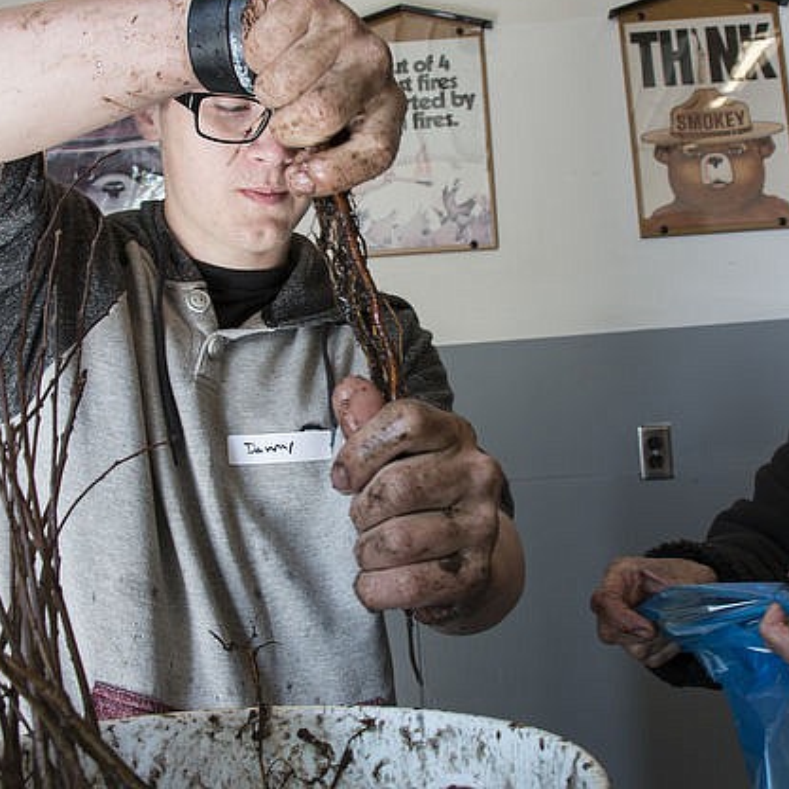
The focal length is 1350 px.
Which of the two, the black eyeglasses at (x=226, y=116) or the black wristband at (x=218, y=38), is further from the camera? Reply in plain English.
In this photo, of the black eyeglasses at (x=226, y=116) and the black wristband at (x=218, y=38), the more distant one is the black eyeglasses.
